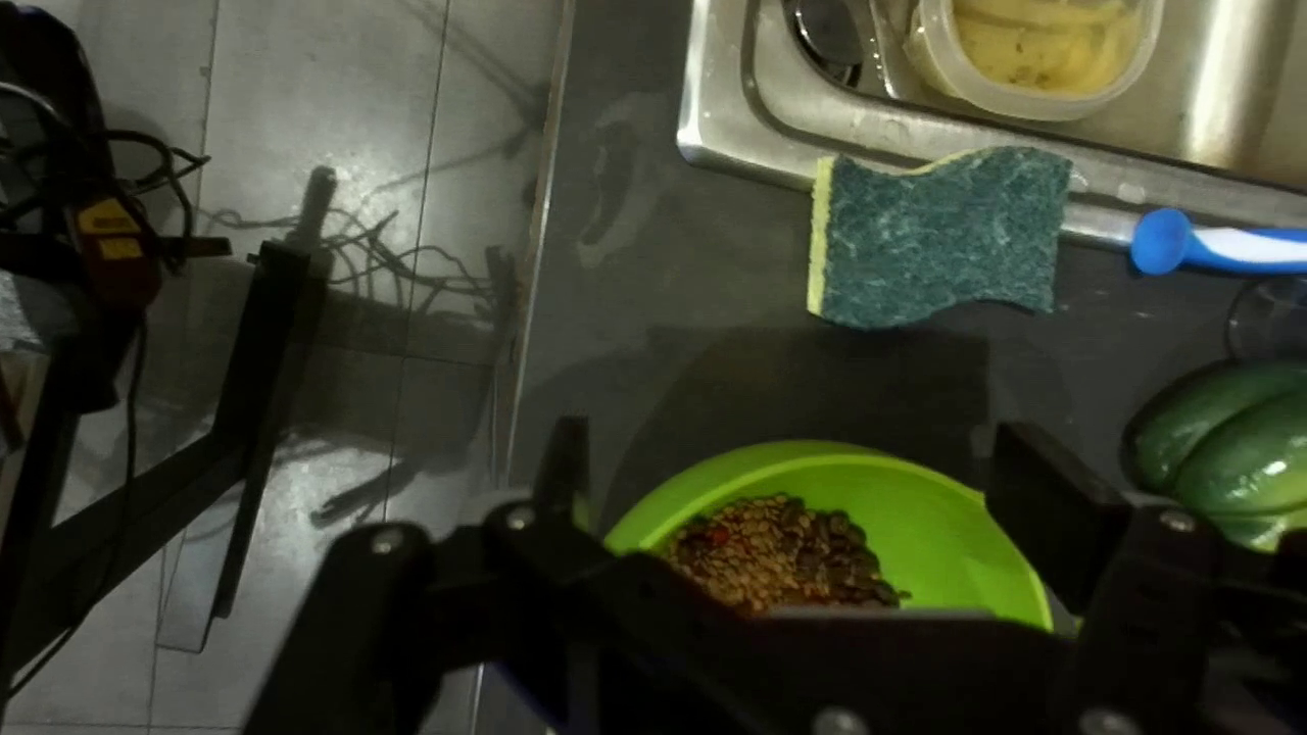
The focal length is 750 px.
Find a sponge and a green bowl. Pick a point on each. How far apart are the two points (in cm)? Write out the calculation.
Sponge: pixel (936, 233), depth ≈ 31.1 cm
Green bowl: pixel (951, 559), depth ≈ 30.2 cm
Gap across the image ≈ 13.3 cm
Depth gap = 31.1 - 30.2 = 0.9 cm
Total distance = √(gap across the image² + depth gap²) = √(13.3² + 0.9²) = 13.3 cm
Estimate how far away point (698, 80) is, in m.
0.300
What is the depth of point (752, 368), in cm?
32.5
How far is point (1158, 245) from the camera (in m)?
0.335
